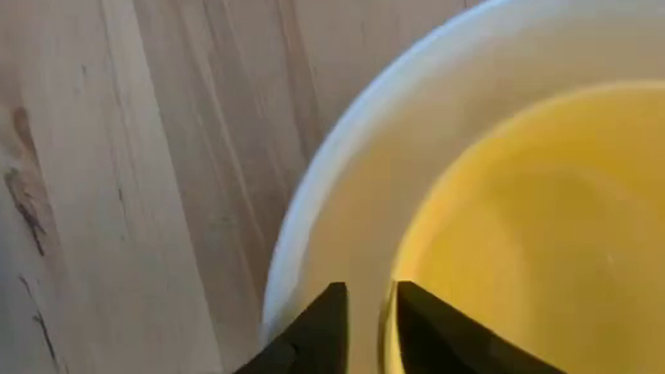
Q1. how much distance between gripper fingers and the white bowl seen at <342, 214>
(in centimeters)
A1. about 3 centimeters

